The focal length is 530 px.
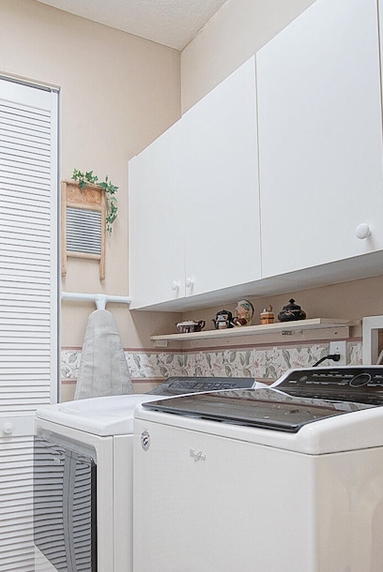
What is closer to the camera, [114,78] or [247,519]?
[247,519]

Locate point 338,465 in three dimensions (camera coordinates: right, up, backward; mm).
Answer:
(257, -315, -919)

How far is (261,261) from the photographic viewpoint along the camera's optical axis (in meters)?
1.80

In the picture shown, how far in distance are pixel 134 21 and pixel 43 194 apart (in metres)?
1.03

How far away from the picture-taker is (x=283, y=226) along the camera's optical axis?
5.60 ft

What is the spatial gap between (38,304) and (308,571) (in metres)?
1.86

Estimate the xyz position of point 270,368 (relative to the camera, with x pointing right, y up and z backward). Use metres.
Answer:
(0.33, -0.35, -2.21)

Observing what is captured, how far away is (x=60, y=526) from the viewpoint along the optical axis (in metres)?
1.66

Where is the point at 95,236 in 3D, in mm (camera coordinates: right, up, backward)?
(-482, 241, -2659)

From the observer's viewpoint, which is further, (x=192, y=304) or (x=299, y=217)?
(x=192, y=304)

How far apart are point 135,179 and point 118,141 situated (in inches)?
10.0

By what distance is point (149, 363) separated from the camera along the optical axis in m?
2.75

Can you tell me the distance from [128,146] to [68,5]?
70 centimetres

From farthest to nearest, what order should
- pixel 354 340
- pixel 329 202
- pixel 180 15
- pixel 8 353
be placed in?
pixel 180 15, pixel 8 353, pixel 354 340, pixel 329 202

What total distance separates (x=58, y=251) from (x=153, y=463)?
1455 millimetres

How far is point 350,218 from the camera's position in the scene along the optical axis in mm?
1473

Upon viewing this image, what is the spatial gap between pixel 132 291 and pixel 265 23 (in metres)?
1.32

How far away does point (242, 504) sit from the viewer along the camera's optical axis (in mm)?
1043

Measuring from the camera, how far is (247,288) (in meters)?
2.00

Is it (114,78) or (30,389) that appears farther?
(114,78)

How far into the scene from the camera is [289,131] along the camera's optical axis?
67.2 inches

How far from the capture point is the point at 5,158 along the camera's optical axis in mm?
2453

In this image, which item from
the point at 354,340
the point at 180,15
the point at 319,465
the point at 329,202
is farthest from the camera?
the point at 180,15
